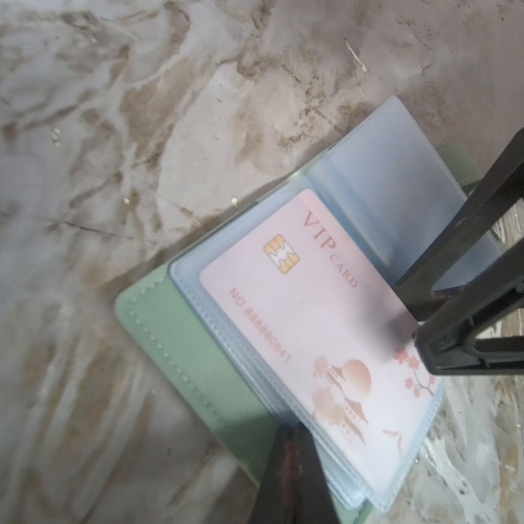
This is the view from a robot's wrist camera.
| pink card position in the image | (x=310, y=326) |
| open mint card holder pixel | (x=174, y=326) |
